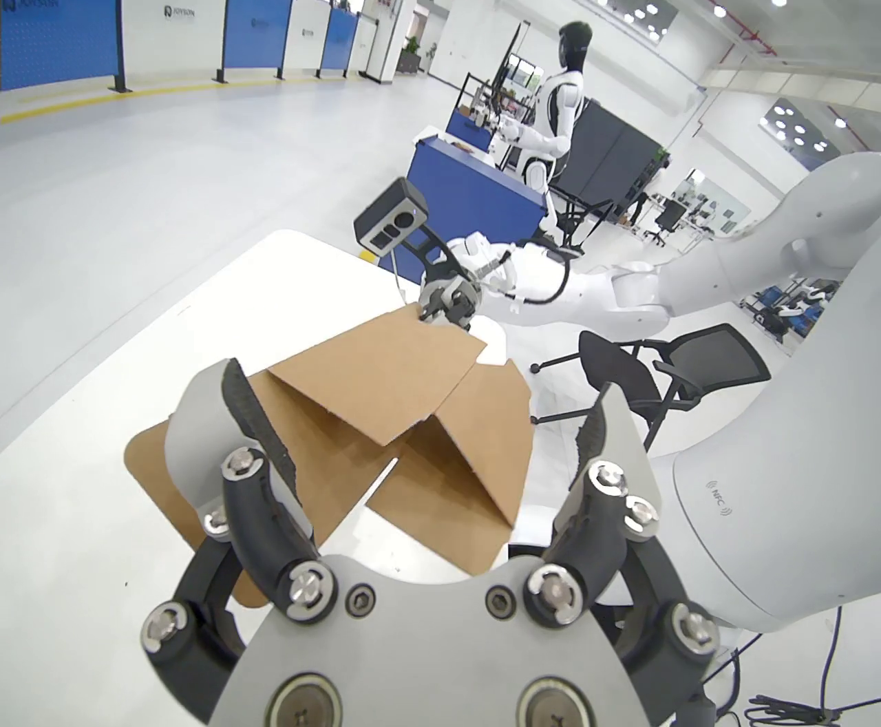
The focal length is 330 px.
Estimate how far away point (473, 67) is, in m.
5.59
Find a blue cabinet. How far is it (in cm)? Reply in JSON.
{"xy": [468, 186], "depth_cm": 140.4}
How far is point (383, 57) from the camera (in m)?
5.33
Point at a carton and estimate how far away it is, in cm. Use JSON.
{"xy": [385, 399], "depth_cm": 16.8}
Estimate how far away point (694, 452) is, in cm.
40.2
